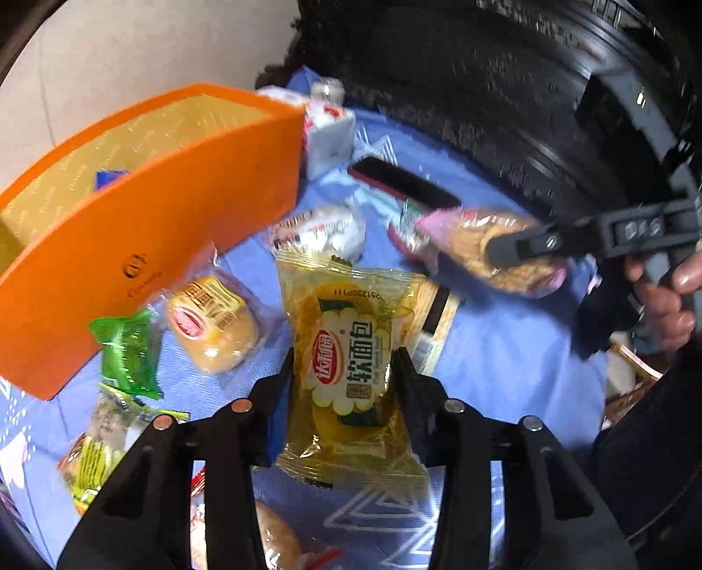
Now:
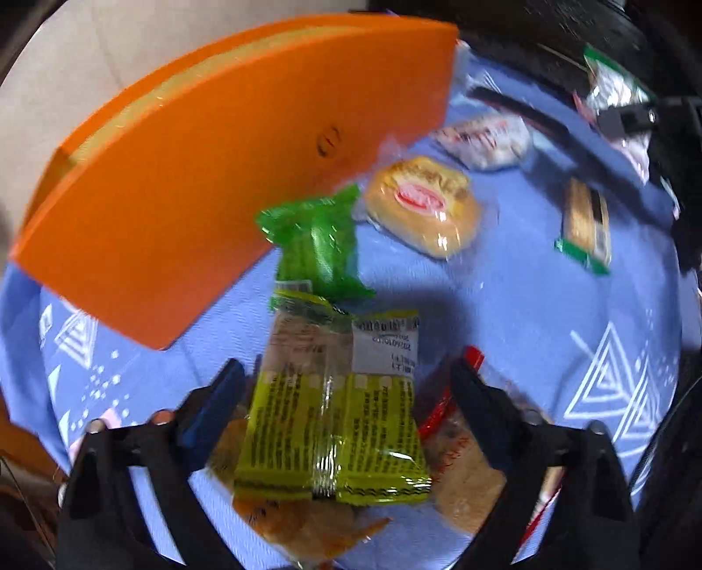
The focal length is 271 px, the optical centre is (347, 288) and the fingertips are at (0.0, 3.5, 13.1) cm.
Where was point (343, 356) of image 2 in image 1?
[121, 438]
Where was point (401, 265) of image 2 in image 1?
[184, 373]
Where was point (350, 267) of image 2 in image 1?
[152, 368]
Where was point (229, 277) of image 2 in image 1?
[86, 355]
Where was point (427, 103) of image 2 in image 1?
[260, 200]
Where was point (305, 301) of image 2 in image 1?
[112, 393]
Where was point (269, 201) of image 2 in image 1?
[95, 312]
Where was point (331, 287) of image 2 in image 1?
[128, 386]
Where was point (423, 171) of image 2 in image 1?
[202, 293]
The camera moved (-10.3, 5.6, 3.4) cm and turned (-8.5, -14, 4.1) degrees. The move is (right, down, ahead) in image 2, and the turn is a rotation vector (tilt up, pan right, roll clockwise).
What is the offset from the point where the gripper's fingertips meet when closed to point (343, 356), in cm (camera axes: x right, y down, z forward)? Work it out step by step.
Match in image 1: (121, 438)
Lens distortion: too large to triangulate
Depth ≈ 11.4 cm
Right of the camera = (x - centre x) · depth / focal length = (343 - 347) · 11.4 / 271 = -0.2 cm
Down from the camera = (y - centre y) · depth / focal length = (356 - 288) · 11.4 / 271 = 2.9 cm
Offset = (right, down, depth) - fingertips = (-0.2, 2.9, 11.4) - (0.0, 3.5, 13.1) = (-0.2, -0.6, -1.7) cm
Would the fingertips close on that exact spot? yes
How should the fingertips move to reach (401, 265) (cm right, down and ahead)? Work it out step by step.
Match in image 1: (184, 373)
Lens distortion: too large to triangulate
Depth ≈ 16.3 cm
Right of the camera = (x - centre x) · depth / focal length = (401 - 347) · 16.3 / 271 = 3.2 cm
Down from the camera = (y - centre y) · depth / focal length = (265 - 288) · 16.3 / 271 = -1.4 cm
Offset = (right, down, depth) - fingertips = (3.2, -1.4, 16.3) - (0.0, 3.5, 13.1) = (3.2, -4.9, 3.2) cm
Would the fingertips close on that exact spot? no
